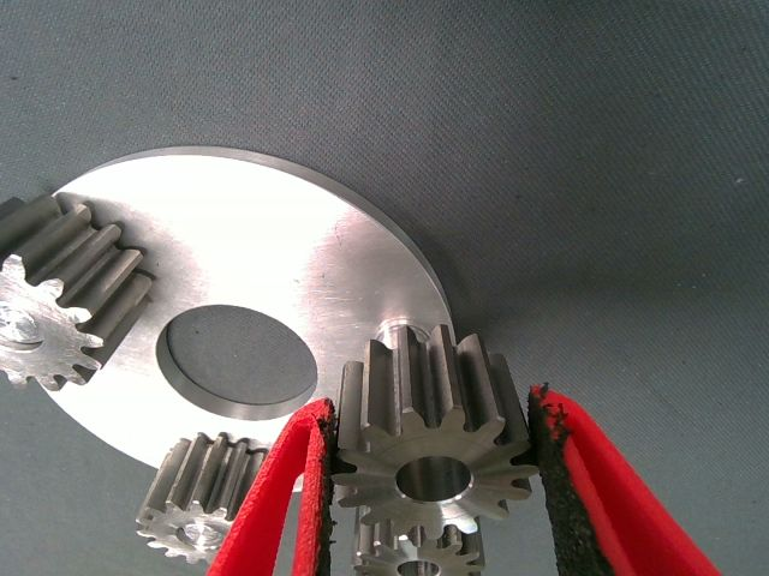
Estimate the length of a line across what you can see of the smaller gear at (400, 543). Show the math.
Actual span ≈ 4.5 cm
Opposite edges: (357, 542), (482, 545)
Apparent span = √((482 − 357)² + (545 − 542)²) = 125 px
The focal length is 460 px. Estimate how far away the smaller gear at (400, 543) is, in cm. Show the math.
Depth = focal length × actual span ÷ apparent span = 460 × 4.5 ÷ 125 = 16.6 cm
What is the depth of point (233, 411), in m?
0.161
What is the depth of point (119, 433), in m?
0.164
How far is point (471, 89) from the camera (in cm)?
10.5
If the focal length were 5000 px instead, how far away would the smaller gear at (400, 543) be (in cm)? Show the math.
Depth = focal length × actual span ÷ apparent span = 5000 × 4.5 ÷ 125 = 180.0 cm
